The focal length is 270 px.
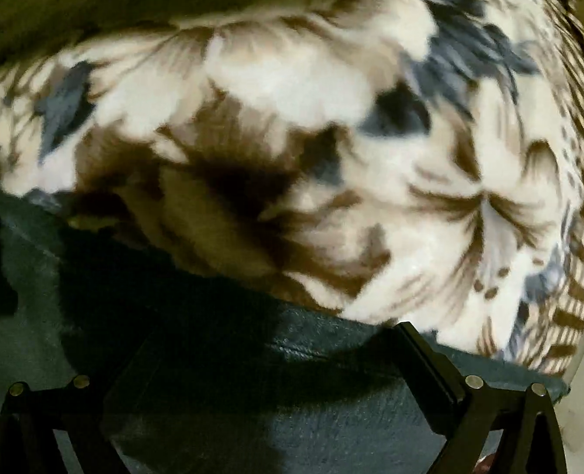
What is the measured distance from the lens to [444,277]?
0.294 ft

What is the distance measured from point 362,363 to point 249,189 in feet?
0.251

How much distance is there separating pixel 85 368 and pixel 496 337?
0.189 metres

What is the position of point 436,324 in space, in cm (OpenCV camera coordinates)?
(5.9, 3.5, 9.4)

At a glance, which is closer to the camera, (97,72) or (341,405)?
(97,72)

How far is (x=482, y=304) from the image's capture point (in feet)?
0.315

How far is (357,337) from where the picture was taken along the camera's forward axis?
0.093 metres

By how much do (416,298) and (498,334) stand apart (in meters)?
0.063

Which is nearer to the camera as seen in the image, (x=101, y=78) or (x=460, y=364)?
(x=101, y=78)

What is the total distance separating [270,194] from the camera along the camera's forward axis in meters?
0.079

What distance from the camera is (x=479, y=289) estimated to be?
3.71 inches

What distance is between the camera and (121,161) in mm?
71

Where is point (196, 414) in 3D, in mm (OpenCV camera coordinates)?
(-37, 71, 85)

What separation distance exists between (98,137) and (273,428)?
0.127 metres

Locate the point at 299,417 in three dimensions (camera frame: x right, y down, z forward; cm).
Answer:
(0.4, 7.3, 9.1)

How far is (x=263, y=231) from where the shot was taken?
0.081 meters

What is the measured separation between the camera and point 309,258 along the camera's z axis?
0.275 feet

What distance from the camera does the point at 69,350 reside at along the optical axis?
75 mm

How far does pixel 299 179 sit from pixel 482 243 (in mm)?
80
